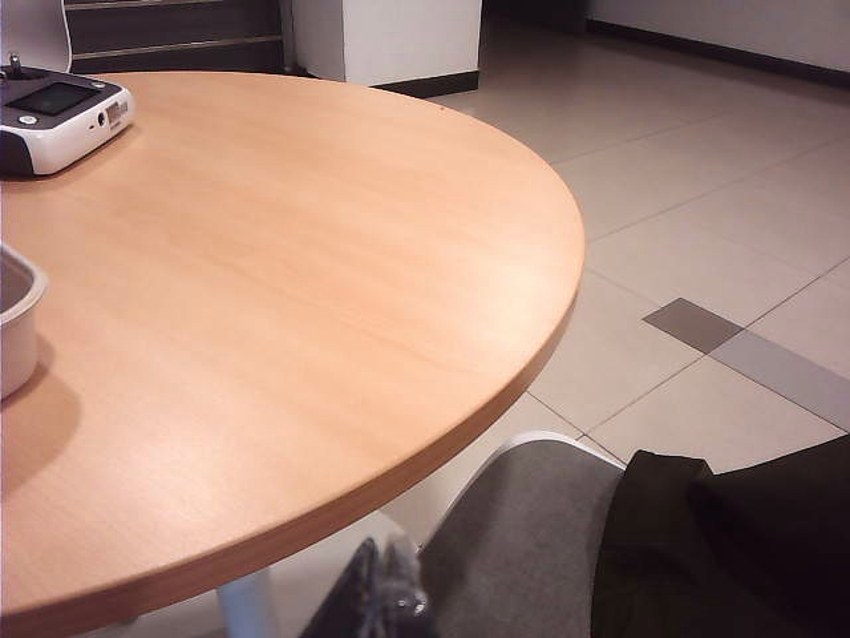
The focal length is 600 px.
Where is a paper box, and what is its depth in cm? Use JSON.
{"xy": [16, 320], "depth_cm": 27.6}
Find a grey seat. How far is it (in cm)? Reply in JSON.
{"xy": [531, 545], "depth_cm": 57.7}
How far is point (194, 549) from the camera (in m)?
0.239
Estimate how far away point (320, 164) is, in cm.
58.4
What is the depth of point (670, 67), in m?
4.500
